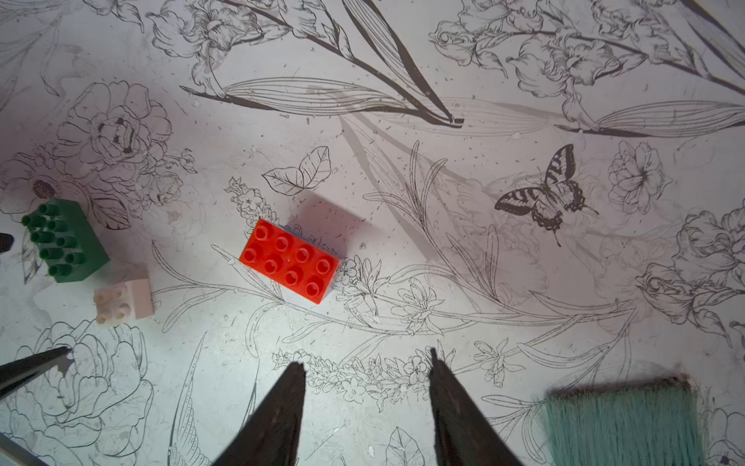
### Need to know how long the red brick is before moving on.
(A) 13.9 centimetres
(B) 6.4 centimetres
(B) 6.4 centimetres

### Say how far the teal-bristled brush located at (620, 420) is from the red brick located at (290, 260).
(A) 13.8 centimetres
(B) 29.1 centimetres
(B) 29.1 centimetres

